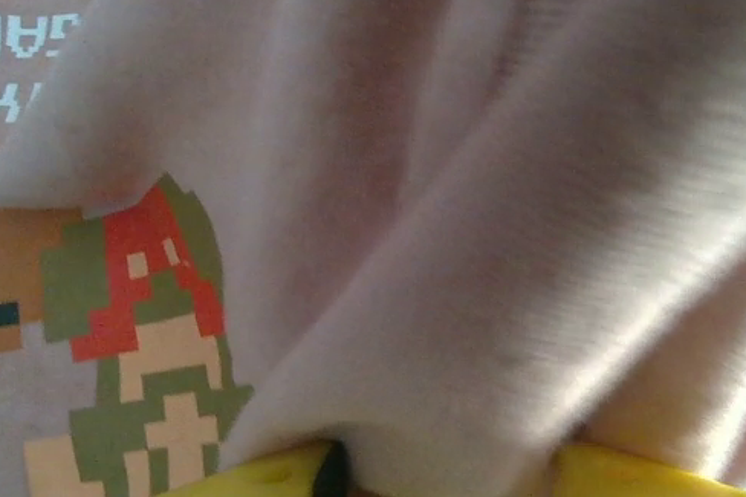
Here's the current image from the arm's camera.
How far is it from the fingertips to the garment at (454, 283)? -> 3.7 cm
